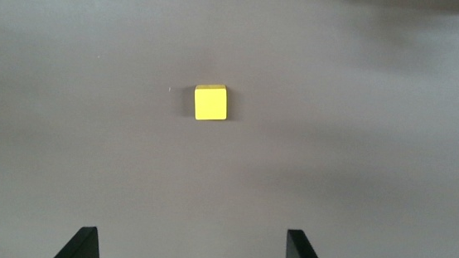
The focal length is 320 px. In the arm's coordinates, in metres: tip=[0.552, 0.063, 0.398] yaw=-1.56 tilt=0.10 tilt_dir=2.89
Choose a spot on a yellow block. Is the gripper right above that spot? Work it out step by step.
Yellow block: pixel (210, 96)
Going straight down, the gripper lands at: (213, 111)
Gap right in the picture ≈ -0.006 m
Gap up in the picture ≈ 0.023 m
Picture right, in the arm's axes = (cos(yaw), sin(yaw)) = (cos(-1.56), sin(-1.56)) = (0.011, -1.000)
Picture up, in the arm's axes = (-sin(yaw), cos(yaw)) = (1.000, 0.011)
Move = gap right × picture right + gap up × picture up = -0.006 × (0.011, -1.000) + 0.023 × (1.000, 0.011) = (0.023, 0.006) m
New position = tip + move = (0.552, 0.063) + (0.023, 0.006) = (0.575, 0.069) m
Distance to move = √(0.023² + 0.006²) = 0.024 m
Lined up (within 0.02 m)? 0.024 ≥ 0.02, so no
